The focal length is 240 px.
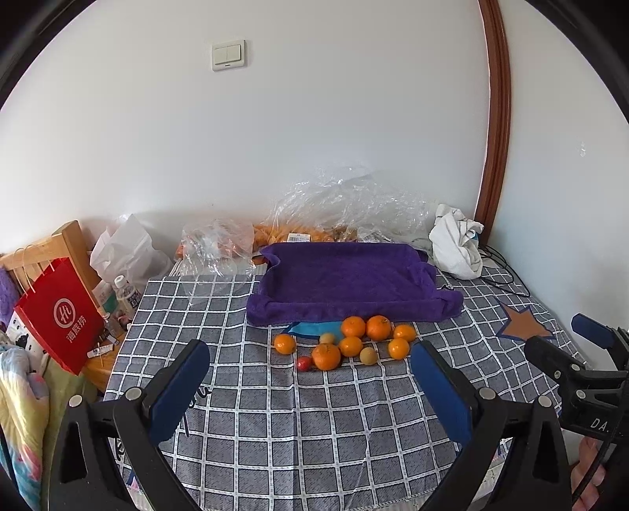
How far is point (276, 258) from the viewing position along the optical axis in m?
0.49

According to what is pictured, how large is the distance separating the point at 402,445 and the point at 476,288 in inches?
15.93

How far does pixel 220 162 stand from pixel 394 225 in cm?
50.1

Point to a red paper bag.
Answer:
[55,315]

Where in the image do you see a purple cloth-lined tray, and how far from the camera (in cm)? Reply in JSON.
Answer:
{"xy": [346, 283], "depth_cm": 48.9}

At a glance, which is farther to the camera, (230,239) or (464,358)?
(230,239)

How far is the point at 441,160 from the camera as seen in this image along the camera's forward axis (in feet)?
1.96

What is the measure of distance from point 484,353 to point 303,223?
1.673ft

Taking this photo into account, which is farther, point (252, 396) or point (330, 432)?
point (252, 396)

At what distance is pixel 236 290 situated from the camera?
0.47 metres

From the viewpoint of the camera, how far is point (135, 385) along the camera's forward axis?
274mm

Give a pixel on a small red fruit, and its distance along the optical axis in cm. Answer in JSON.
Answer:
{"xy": [304, 364], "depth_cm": 32.5}

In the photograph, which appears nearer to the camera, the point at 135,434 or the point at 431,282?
the point at 135,434

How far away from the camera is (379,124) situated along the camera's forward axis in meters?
0.54

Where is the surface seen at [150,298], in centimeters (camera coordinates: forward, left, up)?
(43.7, 34.7, -5.5)

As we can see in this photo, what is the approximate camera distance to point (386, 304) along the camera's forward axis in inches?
15.48

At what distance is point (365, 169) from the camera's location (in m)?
0.61

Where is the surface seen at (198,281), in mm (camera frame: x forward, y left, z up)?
(475, 238, -18)

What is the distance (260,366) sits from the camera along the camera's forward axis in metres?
0.33

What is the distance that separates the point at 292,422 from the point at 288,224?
1.539 feet
